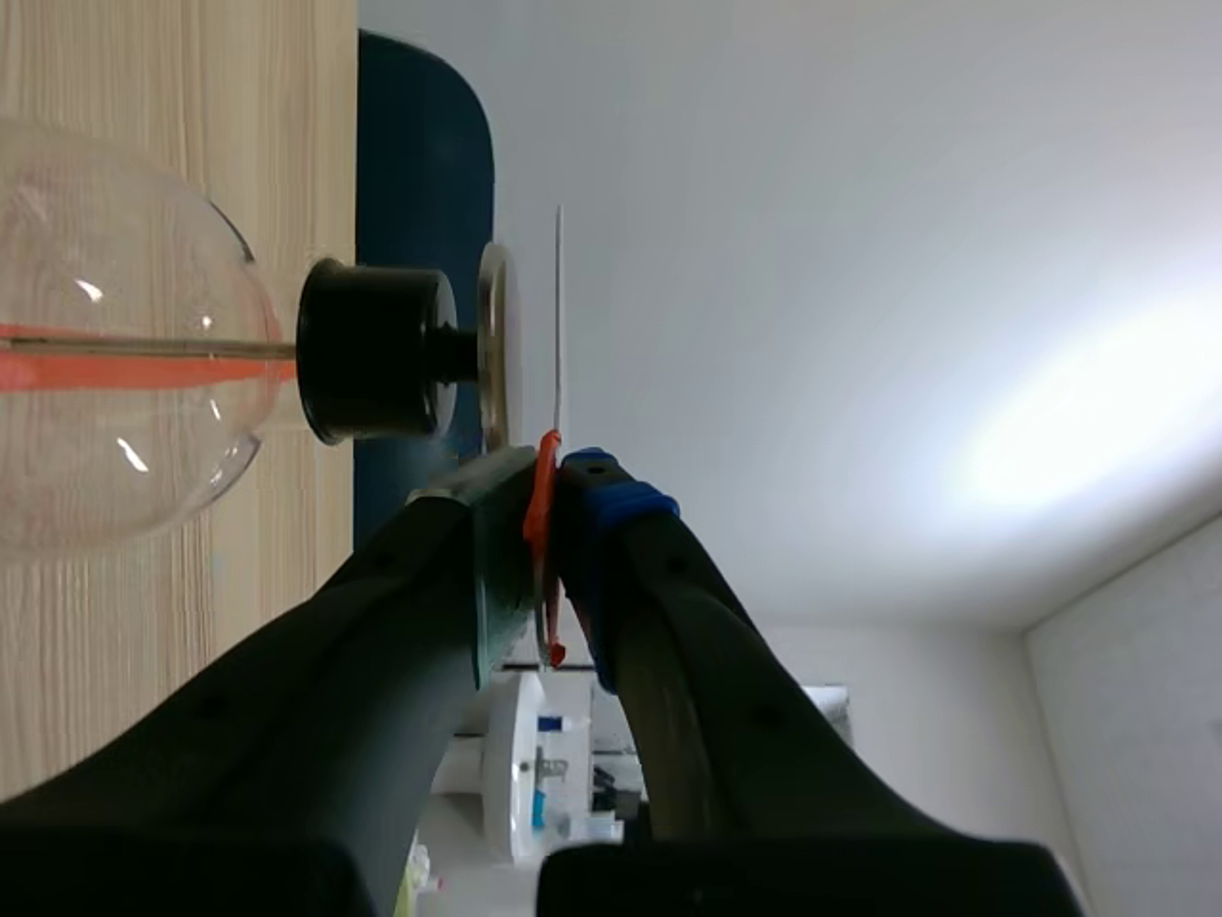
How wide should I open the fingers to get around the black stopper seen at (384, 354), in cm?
3.7 cm wide.
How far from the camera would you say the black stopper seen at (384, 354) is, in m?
Somewhere near 0.145 m.
